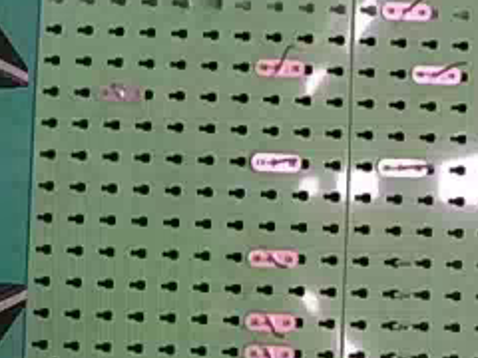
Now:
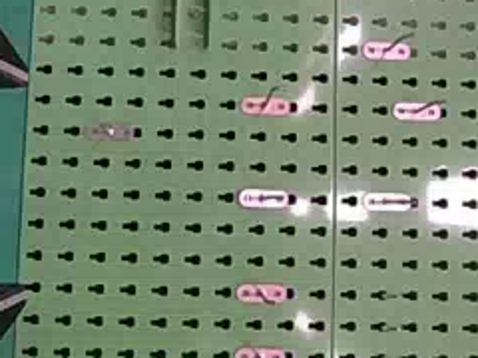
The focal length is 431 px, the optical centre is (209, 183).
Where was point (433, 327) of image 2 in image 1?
[446, 295]
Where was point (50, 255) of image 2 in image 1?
[61, 218]
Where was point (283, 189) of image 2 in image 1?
[297, 154]
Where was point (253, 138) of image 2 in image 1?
[267, 101]
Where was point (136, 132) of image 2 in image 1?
[147, 94]
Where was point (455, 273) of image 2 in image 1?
[470, 241]
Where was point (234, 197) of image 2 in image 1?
[246, 162]
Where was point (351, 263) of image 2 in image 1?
[364, 230]
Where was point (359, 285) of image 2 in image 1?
[372, 252]
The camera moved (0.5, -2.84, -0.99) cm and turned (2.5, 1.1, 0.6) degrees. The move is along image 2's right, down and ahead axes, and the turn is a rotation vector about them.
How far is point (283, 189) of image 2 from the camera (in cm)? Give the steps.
Same point in image 1: (297, 154)
Lens distortion: small
With the camera's turn undone = (297, 154) rotated by (-2.5, -1.1, -0.6) degrees = (288, 172)
Disparity in y = 172 - 189 = -17 px
Pixels from centre = 172 - 183 = -11 px
Depth = (focal length * move down - pixels from centre * move ahead) / disparity = (431 * (-2.84) - (-11) * (-0.99)) / (-17) = (-1224.04 - 10.89) / (-17) = -1234.93 / (-17) = 72.6 cm
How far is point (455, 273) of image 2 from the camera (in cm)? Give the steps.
Same point in image 1: (470, 241)
Lens distortion: small
With the camera's turn undone = (470, 241) rotated by (-2.5, -1.1, -0.6) degrees = (461, 257)
Disparity in y = 257 - 273 = -16 px
Pixels from centre = 257 - 183 = 74 px
Depth = (focal length * move down - pixels from centre * move ahead) / disparity = (431 * (-2.84) - 74 * (-0.99)) / (-16) = (-1224.04 - (-73.26)) / (-16) = -1150.78 / (-16) = 71.9 cm
